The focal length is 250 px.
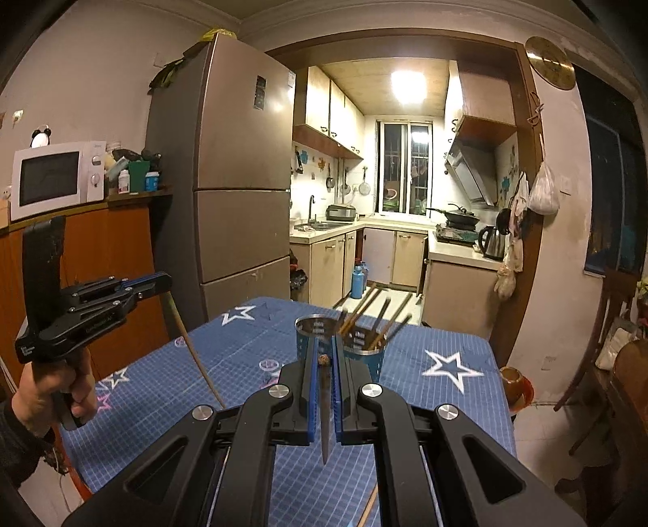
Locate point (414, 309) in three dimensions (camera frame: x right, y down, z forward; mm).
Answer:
(962, 352, 2486)

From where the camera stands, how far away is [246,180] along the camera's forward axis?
0.954 m

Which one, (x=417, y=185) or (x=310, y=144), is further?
(x=417, y=185)

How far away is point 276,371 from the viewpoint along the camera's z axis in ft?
1.588

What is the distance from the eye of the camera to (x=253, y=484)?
41 mm

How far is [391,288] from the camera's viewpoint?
3.069 m

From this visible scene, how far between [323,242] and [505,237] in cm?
132.2

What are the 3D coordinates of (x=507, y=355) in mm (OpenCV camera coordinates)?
(1046, 449, 1075)

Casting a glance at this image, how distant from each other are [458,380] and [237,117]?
1.123 m

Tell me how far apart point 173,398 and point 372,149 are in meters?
3.490

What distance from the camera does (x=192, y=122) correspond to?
2.354 ft

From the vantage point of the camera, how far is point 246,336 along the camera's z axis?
612 mm

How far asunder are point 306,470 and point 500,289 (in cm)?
130.4

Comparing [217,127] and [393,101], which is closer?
[217,127]

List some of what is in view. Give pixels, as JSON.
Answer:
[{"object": "loose wooden chopstick", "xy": [367, 507]}, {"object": "blue perforated utensil holder", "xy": [365, 357]}]

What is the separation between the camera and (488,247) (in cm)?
135.9

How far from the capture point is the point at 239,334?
616 millimetres
